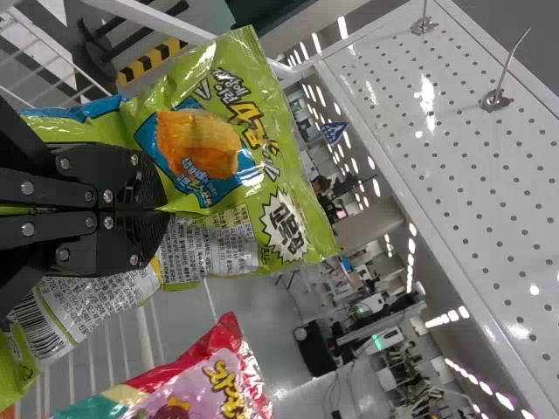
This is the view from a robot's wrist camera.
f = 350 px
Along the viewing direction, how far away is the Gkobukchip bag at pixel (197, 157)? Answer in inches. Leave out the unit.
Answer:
6.6
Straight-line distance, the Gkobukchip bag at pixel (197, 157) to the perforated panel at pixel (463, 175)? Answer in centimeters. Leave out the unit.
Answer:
30.0
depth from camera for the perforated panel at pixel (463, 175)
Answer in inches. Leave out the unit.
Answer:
14.1
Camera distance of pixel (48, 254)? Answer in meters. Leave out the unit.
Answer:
0.108
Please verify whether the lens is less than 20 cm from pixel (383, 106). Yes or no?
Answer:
no
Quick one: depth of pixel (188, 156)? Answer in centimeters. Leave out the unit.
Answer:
16.7
